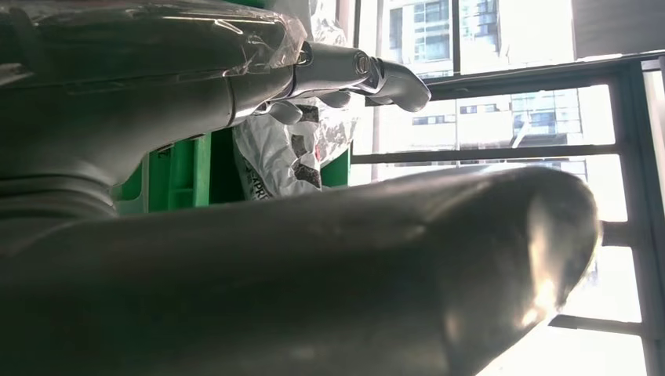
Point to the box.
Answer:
[179, 173]

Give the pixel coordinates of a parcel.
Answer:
(291,149)

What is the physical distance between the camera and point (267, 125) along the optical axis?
0.28m
